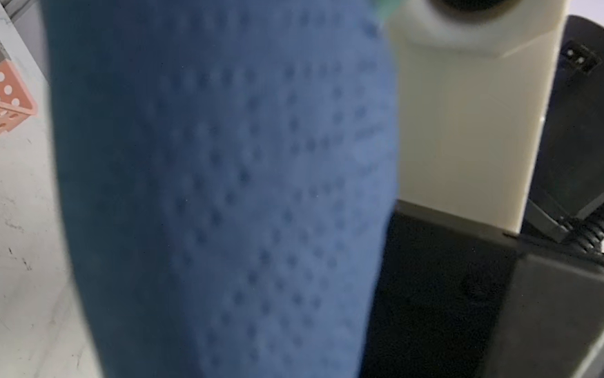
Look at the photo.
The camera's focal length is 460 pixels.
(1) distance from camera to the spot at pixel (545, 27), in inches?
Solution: 4.2
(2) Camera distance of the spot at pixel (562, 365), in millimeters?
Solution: 90
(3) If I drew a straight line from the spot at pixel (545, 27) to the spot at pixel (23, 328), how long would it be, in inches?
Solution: 16.4
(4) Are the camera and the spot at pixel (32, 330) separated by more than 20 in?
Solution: nope
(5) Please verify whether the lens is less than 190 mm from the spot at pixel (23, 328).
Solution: nope
